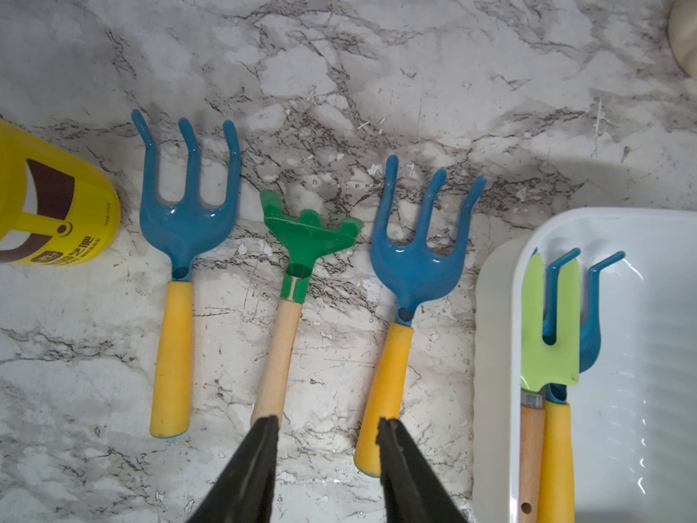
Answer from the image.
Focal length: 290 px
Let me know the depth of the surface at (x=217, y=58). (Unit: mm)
Around 227 mm.

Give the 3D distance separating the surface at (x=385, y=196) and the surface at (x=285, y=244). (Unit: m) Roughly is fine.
Straight line: 0.09 m.

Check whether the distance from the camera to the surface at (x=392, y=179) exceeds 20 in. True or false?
False.

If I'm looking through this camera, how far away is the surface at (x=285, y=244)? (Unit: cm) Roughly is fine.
About 22 cm from the camera.

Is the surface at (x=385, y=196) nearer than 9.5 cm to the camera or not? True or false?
False.

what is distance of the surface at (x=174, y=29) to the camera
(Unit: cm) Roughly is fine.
It's about 22 cm away.

